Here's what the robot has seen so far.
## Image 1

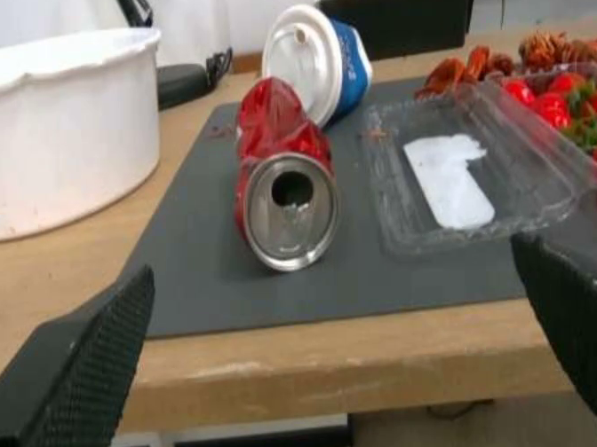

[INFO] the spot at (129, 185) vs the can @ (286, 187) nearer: can @ (286, 187)
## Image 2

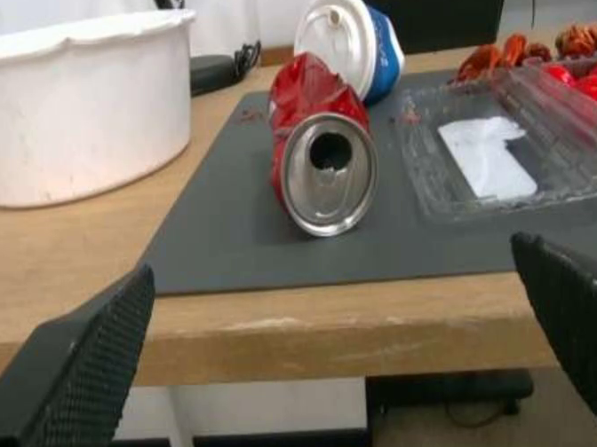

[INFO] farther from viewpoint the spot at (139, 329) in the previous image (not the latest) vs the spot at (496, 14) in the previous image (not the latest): spot at (496, 14) in the previous image (not the latest)
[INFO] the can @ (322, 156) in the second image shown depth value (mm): 243
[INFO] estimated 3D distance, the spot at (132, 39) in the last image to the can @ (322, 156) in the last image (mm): 174
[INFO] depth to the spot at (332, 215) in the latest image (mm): 247
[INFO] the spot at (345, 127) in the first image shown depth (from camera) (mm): 440
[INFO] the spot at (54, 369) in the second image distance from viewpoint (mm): 80
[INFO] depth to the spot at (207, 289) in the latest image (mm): 227
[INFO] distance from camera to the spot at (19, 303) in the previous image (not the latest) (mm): 272
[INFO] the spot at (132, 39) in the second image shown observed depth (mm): 319
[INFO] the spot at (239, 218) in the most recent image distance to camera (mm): 286
